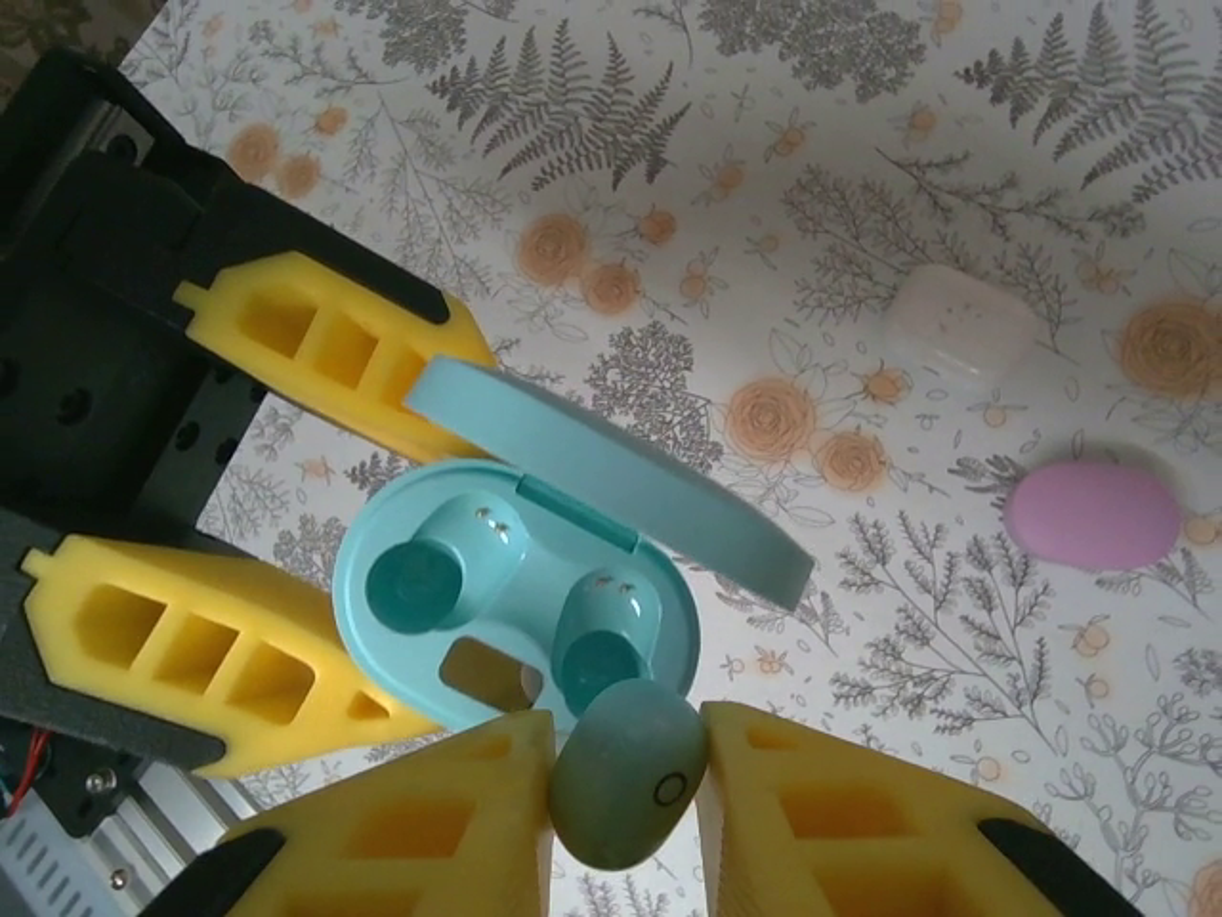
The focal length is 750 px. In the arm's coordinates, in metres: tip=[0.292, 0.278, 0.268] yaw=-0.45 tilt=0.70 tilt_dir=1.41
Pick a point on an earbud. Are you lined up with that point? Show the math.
Earbud: pixel (631, 788)
Spot straight below the gripper: (626, 742)
Error right in the image ≈ 0.004 m
Error up in the image ≈ -0.003 m
Image right, in the arm's axes = (cos(yaw), sin(yaw)) = (cos(-0.45), sin(-0.45)) = (0.900, -0.435)
Image up, in the arm's axes = (-sin(yaw), cos(yaw)) = (0.435, 0.900)
Move = error right · image right + error up · image up = 0.004 · (0.900, -0.435) + (-0.003) · (0.435, 0.900) = (0.002, -0.004) m
Target = tip + move = (0.292, 0.278) + (0.002, -0.004) = (0.294, 0.274) m
Length of the move = √(0.002² + (-0.004)²) = 0.004 m
Lined up (within 0.02 m)? 0.004 < 0.02, so yes
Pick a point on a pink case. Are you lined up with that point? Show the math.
Pink case: pixel (1093, 512)
Spot straight below the gripper: (626, 742)
Error right in the image ≈ 0.135 m
Error up in the image ≈ 0.055 m
Image right, in the arm's axes = (cos(yaw), sin(yaw)) = (cos(-0.45), sin(-0.45)) = (0.900, -0.435)
Image up, in the arm's axes = (-sin(yaw), cos(yaw)) = (0.435, 0.900)
Move = error right · image right + error up · image up = 0.135 · (0.900, -0.435) + 0.055 · (0.435, 0.900) = (0.145, -0.009) m
Target = tip + move = (0.292, 0.278) + (0.145, -0.009) = (0.437, 0.269) m
Length of the move = √(0.145² + (-0.009)²) = 0.145 m
Lined up (within 0.02 m)? 0.145 ≥ 0.02, so no
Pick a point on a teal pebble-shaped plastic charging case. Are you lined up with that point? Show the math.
Teal pebble-shaped plastic charging case: pixel (506, 593)
Spot straight below the gripper: (626, 742)
Error right in the image ≈ -0.022 m
Error up in the image ≈ 0.020 m
Image right, in the arm's axes = (cos(yaw), sin(yaw)) = (cos(-0.45), sin(-0.45)) = (0.900, -0.435)
Image up, in the arm's axes = (-sin(yaw), cos(yaw)) = (0.435, 0.900)
Move = error right · image right + error up · image up = -0.022 · (0.900, -0.435) + 0.020 · (0.435, 0.900) = (-0.011, 0.028) m
Target = tip + move = (0.292, 0.278) + (-0.011, 0.028) = (0.281, 0.306) m
Length of the move = √((-0.011)² + 0.028²) = 0.030 m
Lined up (within 0.02 m)? 0.030 ≥ 0.02, so no
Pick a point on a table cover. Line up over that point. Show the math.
Table cover: pixel (917, 115)
Spot straight below the gripper: (626, 742)
Error right in the image ≈ 0.094 m
Error up in the image ≈ 0.255 m
Image right, in the arm's axes = (cos(yaw), sin(yaw)) = (cos(-0.45), sin(-0.45)) = (0.900, -0.435)
Image up, in the arm's axes = (-sin(yaw), cos(yaw)) = (0.435, 0.900)
Move = error right · image right + error up · image up = 0.094 · (0.900, -0.435) + 0.255 · (0.435, 0.900) = (0.196, 0.189) m
Target = tip + move = (0.292, 0.278) + (0.196, 0.189) = (0.488, 0.467) m
Length of the move = √(0.196² + 0.189²) = 0.272 m
Already lined up (within 0.02 m)? 0.272 ≥ 0.02, so no
